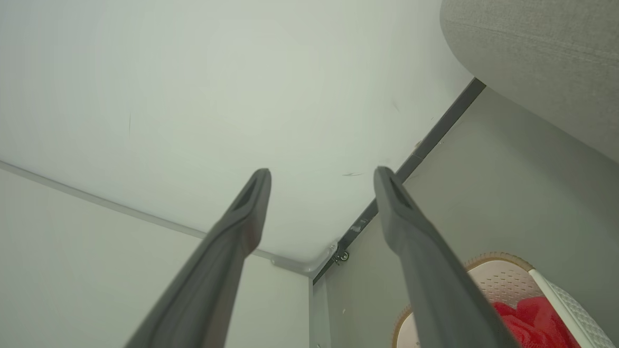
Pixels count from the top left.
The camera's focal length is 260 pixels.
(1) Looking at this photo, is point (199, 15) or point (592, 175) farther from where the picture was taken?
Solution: Point (199, 15).
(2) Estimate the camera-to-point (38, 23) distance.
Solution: ~63.0 cm.
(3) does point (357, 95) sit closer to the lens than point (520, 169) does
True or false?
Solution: False.
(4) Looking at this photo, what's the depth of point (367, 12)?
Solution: ~63.1 cm.
